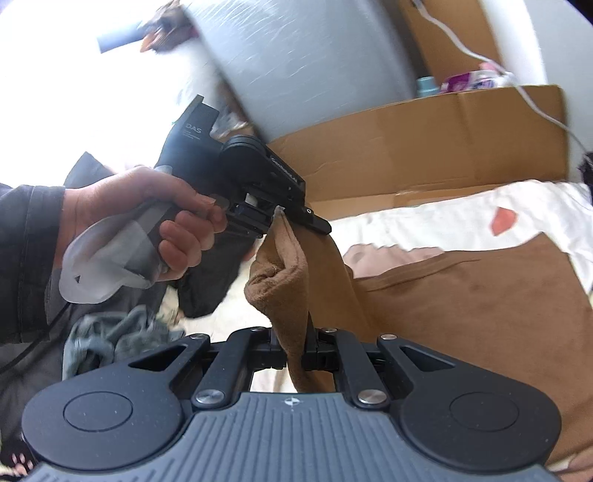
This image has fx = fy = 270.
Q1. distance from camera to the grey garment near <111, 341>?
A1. 18.3 in

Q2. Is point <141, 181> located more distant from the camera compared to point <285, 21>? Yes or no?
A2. no

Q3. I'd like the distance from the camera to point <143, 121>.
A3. 30.4 in

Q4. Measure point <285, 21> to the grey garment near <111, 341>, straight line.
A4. 32.2 in

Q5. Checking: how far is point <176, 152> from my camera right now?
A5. 9.4 in

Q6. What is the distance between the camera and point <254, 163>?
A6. 9.9 in

